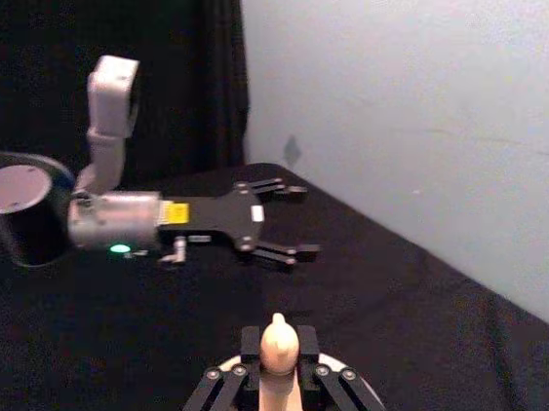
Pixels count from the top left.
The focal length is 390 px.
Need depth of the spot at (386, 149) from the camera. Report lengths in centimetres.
The camera is 59 cm from the spot at (386, 149).

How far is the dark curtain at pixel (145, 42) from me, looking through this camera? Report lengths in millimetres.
It's roughly 844 mm from the lens.

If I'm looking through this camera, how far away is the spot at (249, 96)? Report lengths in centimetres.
The spot at (249, 96) sits about 95 cm away.

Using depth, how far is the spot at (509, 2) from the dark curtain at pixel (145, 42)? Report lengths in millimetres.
Around 703 mm.

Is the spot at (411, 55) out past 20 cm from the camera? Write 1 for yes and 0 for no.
1

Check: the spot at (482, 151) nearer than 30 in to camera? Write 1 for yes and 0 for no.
1

